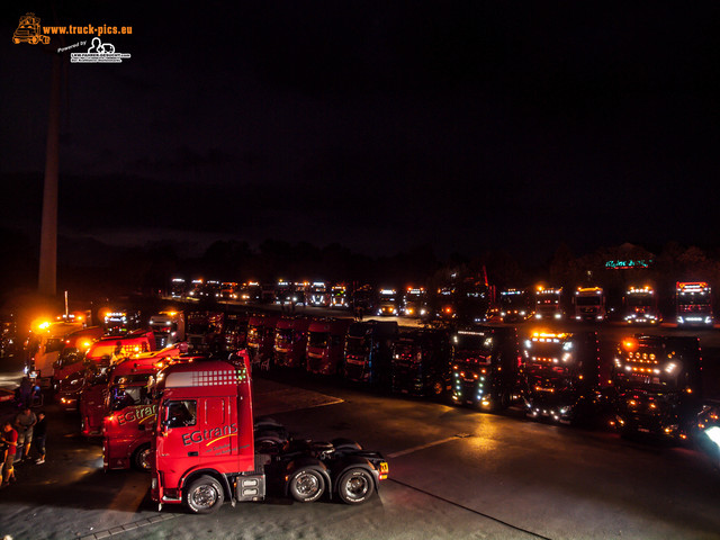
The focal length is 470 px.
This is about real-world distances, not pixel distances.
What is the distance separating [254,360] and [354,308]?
30.2 meters

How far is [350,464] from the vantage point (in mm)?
9234

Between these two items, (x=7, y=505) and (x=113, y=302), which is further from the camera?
(x=113, y=302)

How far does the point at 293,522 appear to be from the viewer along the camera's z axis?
8.44 meters

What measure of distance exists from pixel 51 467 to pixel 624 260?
67.7 m

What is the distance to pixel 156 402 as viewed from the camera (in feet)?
32.1

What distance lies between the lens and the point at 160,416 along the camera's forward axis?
8750 mm

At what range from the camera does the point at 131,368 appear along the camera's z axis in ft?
44.0

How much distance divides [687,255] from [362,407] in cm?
5875

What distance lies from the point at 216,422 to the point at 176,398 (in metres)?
0.88

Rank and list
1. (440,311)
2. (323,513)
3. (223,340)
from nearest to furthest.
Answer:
(323,513) < (440,311) < (223,340)

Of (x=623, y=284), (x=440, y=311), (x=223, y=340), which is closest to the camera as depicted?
(x=440, y=311)

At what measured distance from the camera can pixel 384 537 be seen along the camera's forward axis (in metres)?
7.96

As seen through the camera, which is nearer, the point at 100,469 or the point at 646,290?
the point at 100,469

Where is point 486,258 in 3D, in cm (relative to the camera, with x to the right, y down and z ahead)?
(2107, -197, 7875)

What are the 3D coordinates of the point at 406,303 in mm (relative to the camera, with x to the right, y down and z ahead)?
(5360, 3810, 54312)

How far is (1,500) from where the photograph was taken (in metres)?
9.61

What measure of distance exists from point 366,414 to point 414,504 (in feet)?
24.4

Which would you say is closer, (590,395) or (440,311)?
(590,395)

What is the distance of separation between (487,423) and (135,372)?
10.8 m

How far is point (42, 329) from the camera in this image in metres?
27.2

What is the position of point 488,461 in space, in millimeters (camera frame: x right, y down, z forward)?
(3168, 4717, 11633)

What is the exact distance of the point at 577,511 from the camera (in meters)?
8.84
